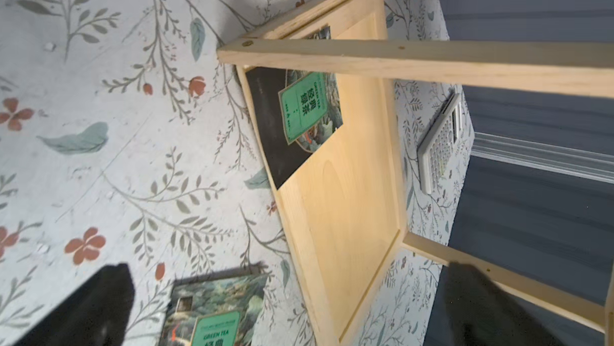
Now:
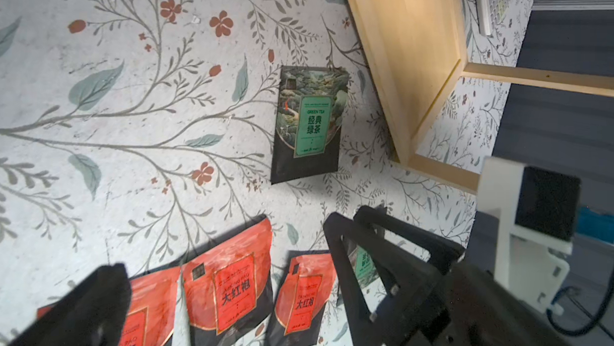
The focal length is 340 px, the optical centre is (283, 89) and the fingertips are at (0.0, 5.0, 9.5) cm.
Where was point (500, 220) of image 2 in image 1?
out of view
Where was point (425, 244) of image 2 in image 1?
out of view
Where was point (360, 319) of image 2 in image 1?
out of view
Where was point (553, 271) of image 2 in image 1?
out of view
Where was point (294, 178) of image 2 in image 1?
out of view
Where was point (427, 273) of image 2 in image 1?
out of view
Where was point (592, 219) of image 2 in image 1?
out of view
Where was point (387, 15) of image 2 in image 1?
[319, 201]
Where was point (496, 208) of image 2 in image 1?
out of view
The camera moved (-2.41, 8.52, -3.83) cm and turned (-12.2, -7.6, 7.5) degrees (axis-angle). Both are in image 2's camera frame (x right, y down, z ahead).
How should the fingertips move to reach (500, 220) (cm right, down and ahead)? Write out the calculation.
Match in image 1: out of view, so can't triangulate
Depth by eye ≈ 18.8 cm
Right of the camera ≈ 12.0 cm
Down from the camera ≈ 6.8 cm
From the fingertips = (right, down, depth) - fingertips = (12.0, 6.8, 18.8) - (0.0, 5.0, 9.5) = (12.0, 1.8, 9.3) cm
Between the fingers? no
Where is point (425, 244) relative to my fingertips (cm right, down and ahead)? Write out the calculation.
Match in image 1: out of view, so can't triangulate
Depth by eye ≈ 25.3 cm
Right of the camera ≈ 10.6 cm
Down from the camera ≈ 10.9 cm
From the fingertips = (right, down, depth) - fingertips = (10.6, 10.9, 25.3) - (0.0, 5.0, 9.5) = (10.6, 5.9, 15.8) cm
Between the fingers? no
